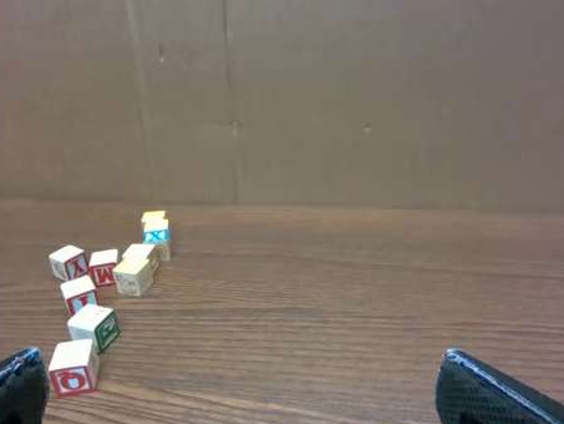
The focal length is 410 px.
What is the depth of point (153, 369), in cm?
34.3
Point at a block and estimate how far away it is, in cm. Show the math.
Pixel: (75, 359)
Opposite edges: (69, 342), (78, 392)
Span in the image = √((78 - 69)² + (392 - 342)²) = 51 px
True span ≈ 4.0 cm
Depth = focal length × true span / span in the image = 410 × 4.0 / 51 = 32.2 cm
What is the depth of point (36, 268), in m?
0.51
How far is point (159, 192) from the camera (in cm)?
67.6
